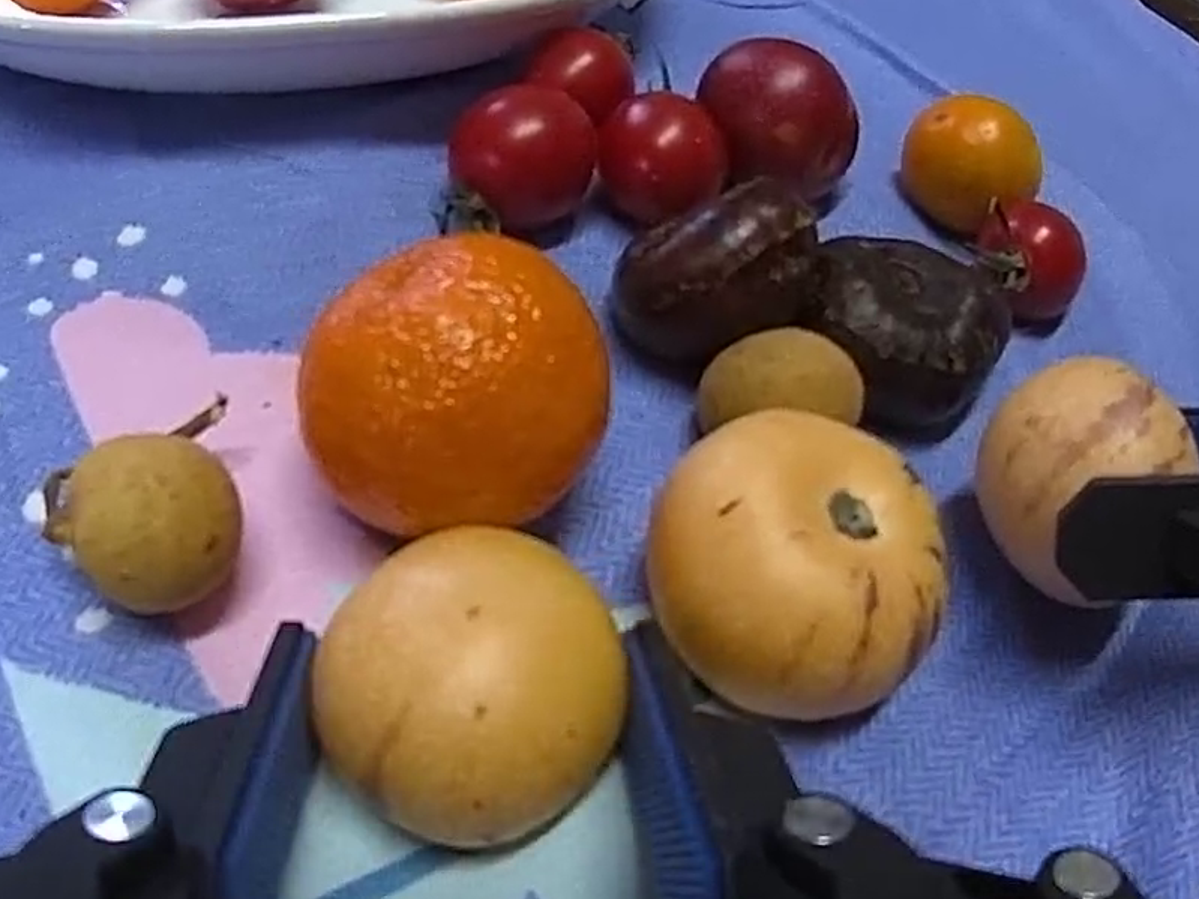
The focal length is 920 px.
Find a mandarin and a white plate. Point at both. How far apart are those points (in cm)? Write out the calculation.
Mandarin: at (452, 380), depth ≈ 11.8 cm
White plate: at (377, 20), depth ≈ 17.7 cm
Difference in the image plane ≈ 7.7 cm
Depth difference = 17.7 − 11.8 = 5.9 cm
Distance = √(difference in the image plane² + depth difference²) = √(7.7² + 5.9²) = 9.7 cm
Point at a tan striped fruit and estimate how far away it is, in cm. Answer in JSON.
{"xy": [1085, 420], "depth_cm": 11.5}
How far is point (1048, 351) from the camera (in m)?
0.183
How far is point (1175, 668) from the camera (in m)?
0.126
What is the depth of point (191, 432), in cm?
14.2
